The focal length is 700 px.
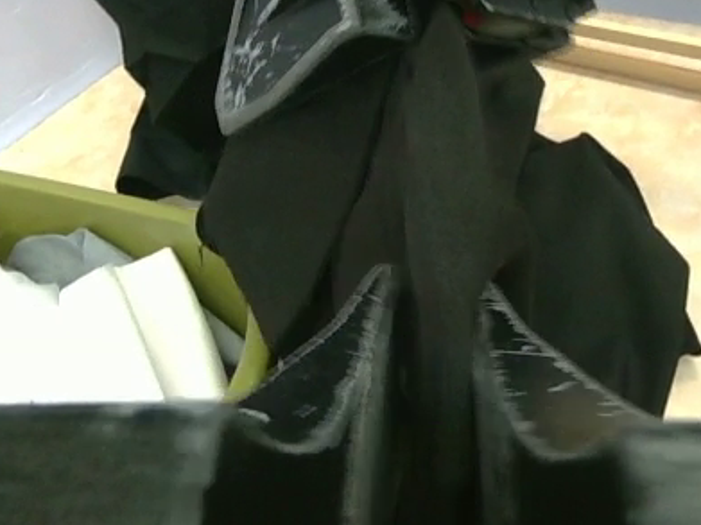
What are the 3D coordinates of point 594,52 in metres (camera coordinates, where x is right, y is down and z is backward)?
(0.204, -0.175, -0.555)

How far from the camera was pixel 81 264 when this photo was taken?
32.3 cm

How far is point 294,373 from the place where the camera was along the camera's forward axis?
9.3cm

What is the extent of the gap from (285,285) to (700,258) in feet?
1.08

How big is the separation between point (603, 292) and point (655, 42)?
251 millimetres

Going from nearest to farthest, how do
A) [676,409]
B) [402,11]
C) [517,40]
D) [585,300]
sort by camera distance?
1. [402,11]
2. [517,40]
3. [676,409]
4. [585,300]

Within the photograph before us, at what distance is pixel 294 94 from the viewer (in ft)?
0.57

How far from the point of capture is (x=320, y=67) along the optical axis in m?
0.16

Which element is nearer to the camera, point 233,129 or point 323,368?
point 323,368

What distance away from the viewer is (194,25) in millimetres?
379

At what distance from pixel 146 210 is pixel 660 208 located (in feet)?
1.09

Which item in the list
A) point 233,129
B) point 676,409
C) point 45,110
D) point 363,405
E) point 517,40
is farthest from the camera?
point 45,110

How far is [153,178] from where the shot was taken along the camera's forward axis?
55.5 centimetres

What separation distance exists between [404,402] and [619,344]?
0.30 meters

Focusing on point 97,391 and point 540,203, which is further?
point 540,203

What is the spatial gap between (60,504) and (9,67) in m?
0.75

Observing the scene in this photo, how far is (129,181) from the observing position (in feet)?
1.83

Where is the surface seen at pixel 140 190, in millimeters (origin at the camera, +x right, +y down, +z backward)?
(-163, -57, -565)

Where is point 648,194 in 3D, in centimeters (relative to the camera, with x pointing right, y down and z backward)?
(20.6, -4.7, -46.5)

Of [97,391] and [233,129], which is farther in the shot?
[97,391]

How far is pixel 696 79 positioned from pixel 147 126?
0.44m

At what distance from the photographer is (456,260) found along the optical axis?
0.13m

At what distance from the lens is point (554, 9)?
16.8 cm
